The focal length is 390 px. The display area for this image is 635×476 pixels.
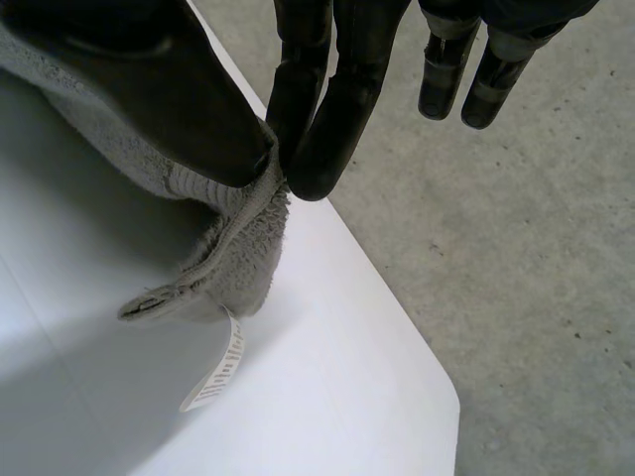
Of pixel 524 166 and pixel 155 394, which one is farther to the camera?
pixel 524 166

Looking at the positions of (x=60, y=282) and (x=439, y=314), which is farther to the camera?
(x=439, y=314)

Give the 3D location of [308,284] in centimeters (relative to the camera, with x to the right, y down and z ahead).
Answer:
(-0.7, 6.0, 48.0)

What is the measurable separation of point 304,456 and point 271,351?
0.090 m

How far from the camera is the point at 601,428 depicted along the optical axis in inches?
23.68

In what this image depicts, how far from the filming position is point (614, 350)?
0.581 m

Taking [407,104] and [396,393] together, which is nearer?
[396,393]

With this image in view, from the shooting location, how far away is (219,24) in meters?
0.758

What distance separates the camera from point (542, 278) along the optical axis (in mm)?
605

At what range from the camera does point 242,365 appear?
318 millimetres

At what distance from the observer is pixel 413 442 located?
18.18 inches

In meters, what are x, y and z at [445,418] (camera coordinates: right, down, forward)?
(0.194, 0.271, 0.570)

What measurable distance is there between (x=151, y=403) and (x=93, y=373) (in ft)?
0.131

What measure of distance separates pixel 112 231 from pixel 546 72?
1.993 feet

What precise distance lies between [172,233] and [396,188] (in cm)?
43.5

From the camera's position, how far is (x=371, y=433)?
0.407 metres

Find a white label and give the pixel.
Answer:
[220,370]

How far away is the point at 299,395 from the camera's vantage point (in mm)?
354
